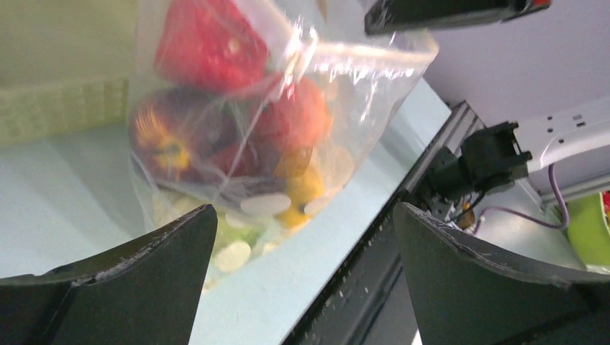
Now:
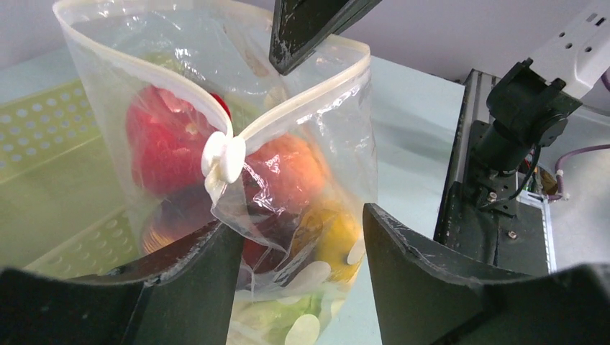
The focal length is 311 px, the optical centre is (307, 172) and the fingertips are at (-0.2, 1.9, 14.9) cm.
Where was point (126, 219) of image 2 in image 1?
[127, 85]
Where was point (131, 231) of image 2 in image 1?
[127, 98]
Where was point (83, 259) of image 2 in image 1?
[55, 108]
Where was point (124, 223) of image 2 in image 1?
[124, 88]
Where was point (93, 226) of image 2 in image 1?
[79, 81]
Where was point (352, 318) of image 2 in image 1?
[278, 261]
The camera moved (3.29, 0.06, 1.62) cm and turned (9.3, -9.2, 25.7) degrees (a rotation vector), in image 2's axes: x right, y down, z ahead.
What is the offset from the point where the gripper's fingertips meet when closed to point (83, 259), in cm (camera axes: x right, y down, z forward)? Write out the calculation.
Match in image 1: (55, 108)
Lens distortion: small
Corrected for the turn = (55, 108) rotated by (-9.3, 9.2, -25.7) degrees = (134, 255)
Disparity in x = 134 - 83 = 51 px
Pixels from centre = 134 - 307 = -173 px
Depth = (focal length · move right - pixels from centre · move ahead) / disparity = (311 · 3.29 - (-173) · 1.62) / 51 = (1023.19 - (-280.26)) / 51 = 1303.45 / 51 = 25.6 cm
Right of the camera ≈ -18.8 cm
Down from the camera ≈ 7.2 cm
Offset = (right, down, depth) - fingertips = (-18.8, 7.2, 25.6) - (-0.2, 1.9, 14.9) = (-18.6, 5.3, 10.7) cm
Between the fingers? no
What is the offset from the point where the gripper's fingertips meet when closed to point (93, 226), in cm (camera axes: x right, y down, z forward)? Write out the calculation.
Match in image 1: (79, 81)
Lens distortion: small
Corrected for the turn = (79, 81) rotated by (-9.3, 9.2, -25.7) degrees = (144, 223)
Disparity in x = 144 - 93 = 51 px
Pixels from centre = 144 - 307 = -163 px
Depth = (focal length · move right - pixels from centre · move ahead) / disparity = (311 · 3.29 - (-163) · 1.62) / 51 = (1023.19 - (-264.06)) / 51 = 1287.25 / 51 = 25.2 cm
Right of the camera ≈ -17.6 cm
Down from the camera ≈ 4.4 cm
Offset = (right, down, depth) - fingertips = (-17.6, 4.4, 25.2) - (-0.2, 1.9, 14.9) = (-17.4, 2.5, 10.3) cm
Between the fingers? no
